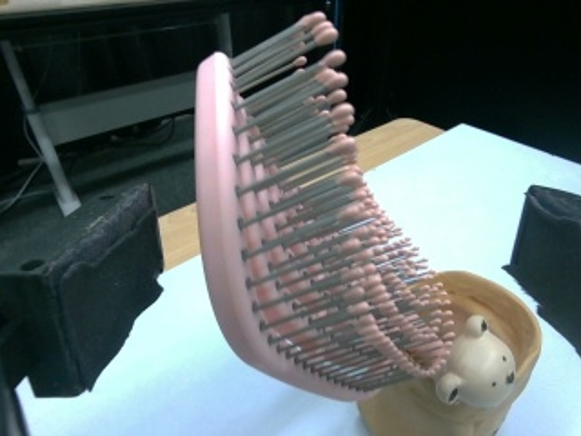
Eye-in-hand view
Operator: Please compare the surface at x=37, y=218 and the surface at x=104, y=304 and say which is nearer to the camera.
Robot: The surface at x=104, y=304.
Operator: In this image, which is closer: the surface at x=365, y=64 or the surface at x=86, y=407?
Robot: The surface at x=86, y=407.
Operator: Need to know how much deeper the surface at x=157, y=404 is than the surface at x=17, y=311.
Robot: About 0.171 m.
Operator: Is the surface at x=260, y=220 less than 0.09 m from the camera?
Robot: Yes.
